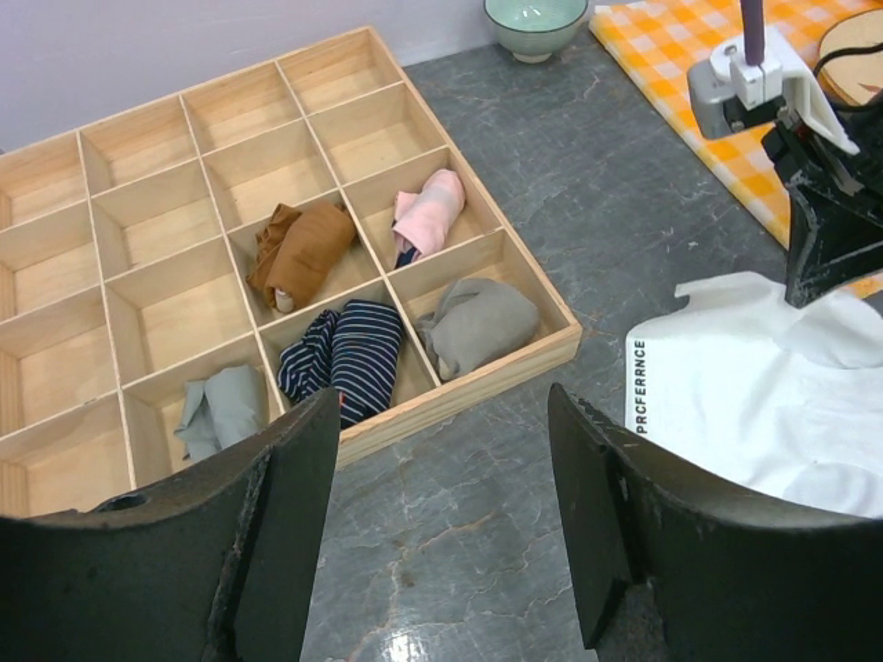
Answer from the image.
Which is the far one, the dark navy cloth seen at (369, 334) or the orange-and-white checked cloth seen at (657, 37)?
the orange-and-white checked cloth

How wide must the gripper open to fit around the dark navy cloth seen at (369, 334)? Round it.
approximately 5 centimeters

